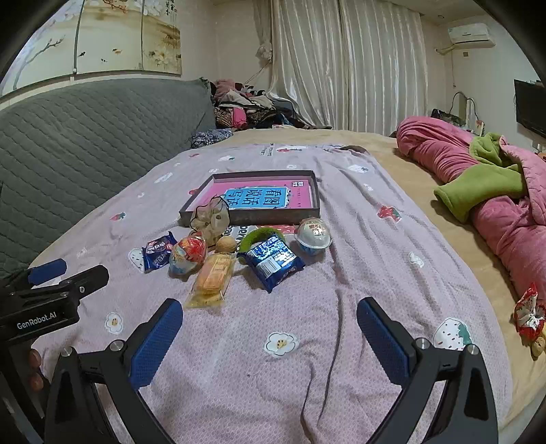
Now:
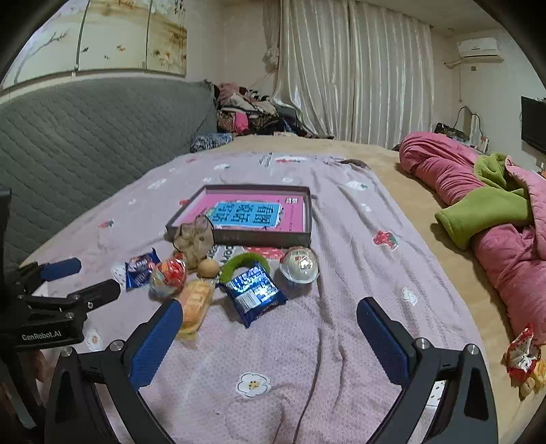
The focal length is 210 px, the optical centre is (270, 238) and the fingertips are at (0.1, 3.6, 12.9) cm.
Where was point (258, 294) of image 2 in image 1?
[278, 260]
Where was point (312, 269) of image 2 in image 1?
[325, 236]
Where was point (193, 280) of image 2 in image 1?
[213, 255]
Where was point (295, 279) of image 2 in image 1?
[311, 245]
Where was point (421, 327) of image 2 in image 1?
[431, 285]
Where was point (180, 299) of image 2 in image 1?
[202, 272]
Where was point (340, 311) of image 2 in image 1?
[354, 275]
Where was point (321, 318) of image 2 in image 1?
[337, 281]
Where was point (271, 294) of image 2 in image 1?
[290, 260]
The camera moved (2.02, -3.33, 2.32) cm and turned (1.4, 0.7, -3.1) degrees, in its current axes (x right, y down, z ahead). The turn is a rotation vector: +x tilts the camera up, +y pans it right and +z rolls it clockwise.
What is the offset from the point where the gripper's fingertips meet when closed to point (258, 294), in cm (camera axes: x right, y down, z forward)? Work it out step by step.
Same point in image 1: (278, 260)
Lens distortion: too large to triangulate
Estimated depth ≈ 25.2 cm
Right of the camera ≈ -1.6 cm
Down from the camera ≈ 6.9 cm
Offset = (right, down, depth) - fingertips = (-1.6, 6.9, 25.2) - (0.1, 3.6, 12.9) = (-1.7, 3.3, 12.3) cm
Between the fingers? no
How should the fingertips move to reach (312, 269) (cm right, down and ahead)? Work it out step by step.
Same point in image 1: (325, 236)
Lens distortion: small
Corrected for the turn = (325, 236) rotated by (-1.4, -0.7, 3.1) degrees = (322, 244)
Parallax in y = 244 - 269 = -25 px
Pixels from centre = 244 - 238 = 6 px
Depth = (focal length * move down - pixels from centre * move ahead) / parallax = (210 * (-3.33) - 6 * 2.32) / (-25) = (-699.3 - 13.92) / (-25) = -713.22 / (-25) = 28.5 cm
Right of the camera = (x - centre x) * depth / focal length = (312 - 270) * 28.5 / 210 = 5.7 cm
Down from the camera = (y - centre y) * depth / focal length = (269 - 238) * 28.5 / 210 = 4.2 cm
Offset = (right, down, depth) - fingertips = (5.7, 4.2, 28.5) - (0.1, 3.6, 12.9) = (5.6, 0.6, 15.6) cm
Between the fingers? no
